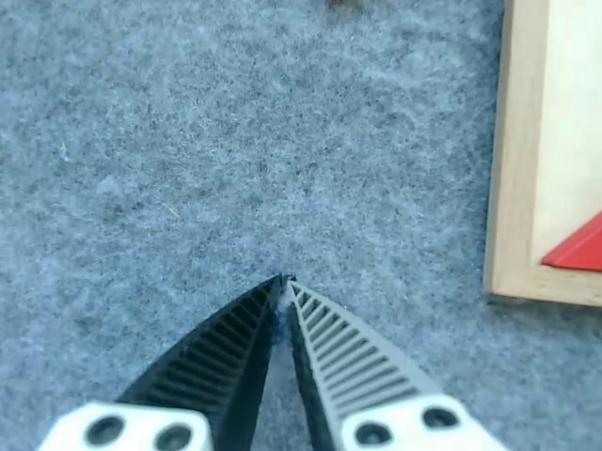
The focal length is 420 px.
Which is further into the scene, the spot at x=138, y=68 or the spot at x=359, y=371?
the spot at x=138, y=68
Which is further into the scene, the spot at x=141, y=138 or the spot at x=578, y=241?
the spot at x=141, y=138
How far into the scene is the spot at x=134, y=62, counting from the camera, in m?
approx. 0.138 m
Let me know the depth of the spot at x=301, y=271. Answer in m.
approx. 0.131 m
